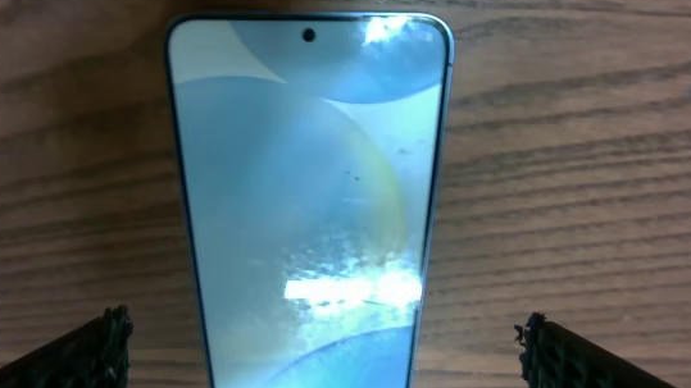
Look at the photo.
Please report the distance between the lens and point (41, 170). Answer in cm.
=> 13
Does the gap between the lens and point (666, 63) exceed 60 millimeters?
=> yep
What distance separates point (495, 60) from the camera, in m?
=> 0.12
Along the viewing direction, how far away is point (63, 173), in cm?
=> 13
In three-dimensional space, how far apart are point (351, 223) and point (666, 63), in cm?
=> 11
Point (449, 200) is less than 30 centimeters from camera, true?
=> yep
